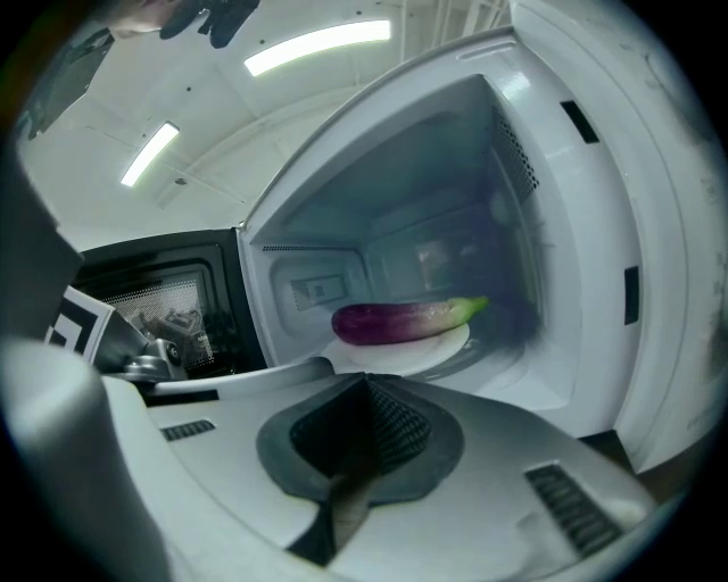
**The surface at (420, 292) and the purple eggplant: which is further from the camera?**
the surface at (420, 292)

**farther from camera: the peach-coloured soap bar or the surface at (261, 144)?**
The camera can't see the peach-coloured soap bar from here.

